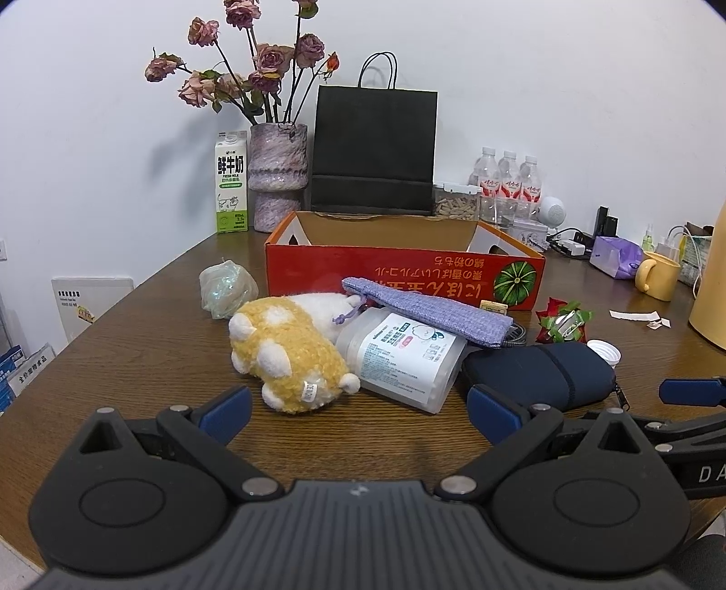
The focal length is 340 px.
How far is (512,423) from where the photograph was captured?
100 mm

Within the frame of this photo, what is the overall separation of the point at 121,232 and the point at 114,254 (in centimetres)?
8.2

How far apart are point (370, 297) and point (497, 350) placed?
0.113 metres

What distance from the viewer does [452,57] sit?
65.1cm

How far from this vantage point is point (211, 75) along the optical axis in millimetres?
522

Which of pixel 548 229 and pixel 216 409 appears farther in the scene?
pixel 548 229

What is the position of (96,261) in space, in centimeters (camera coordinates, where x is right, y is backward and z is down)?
(-84.6, -83.9, -13.7)

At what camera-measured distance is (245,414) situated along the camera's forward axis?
13.5cm

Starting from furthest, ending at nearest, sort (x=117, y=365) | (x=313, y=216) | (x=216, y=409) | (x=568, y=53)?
(x=568, y=53) → (x=313, y=216) → (x=117, y=365) → (x=216, y=409)

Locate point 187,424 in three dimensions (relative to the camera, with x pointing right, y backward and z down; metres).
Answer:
(-0.049, -0.083, 0.034)

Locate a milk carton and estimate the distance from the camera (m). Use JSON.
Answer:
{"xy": [233, 182], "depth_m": 0.682}

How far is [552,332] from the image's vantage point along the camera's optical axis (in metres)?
0.287

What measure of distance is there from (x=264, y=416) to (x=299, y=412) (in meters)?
0.024

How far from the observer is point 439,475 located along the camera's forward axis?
17.9 cm

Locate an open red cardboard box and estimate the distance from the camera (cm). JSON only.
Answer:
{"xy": [404, 272], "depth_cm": 36.5}

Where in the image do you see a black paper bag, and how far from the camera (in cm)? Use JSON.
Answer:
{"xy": [375, 152], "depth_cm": 65.7}

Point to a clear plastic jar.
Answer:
(404,359)

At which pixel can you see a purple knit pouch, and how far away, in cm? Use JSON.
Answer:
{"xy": [431, 309], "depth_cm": 26.3}

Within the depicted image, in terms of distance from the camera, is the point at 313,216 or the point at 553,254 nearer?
the point at 313,216

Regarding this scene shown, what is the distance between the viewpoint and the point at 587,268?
0.626 meters

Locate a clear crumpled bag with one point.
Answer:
[227, 291]

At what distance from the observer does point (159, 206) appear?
0.788 meters

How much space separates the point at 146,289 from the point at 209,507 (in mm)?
453
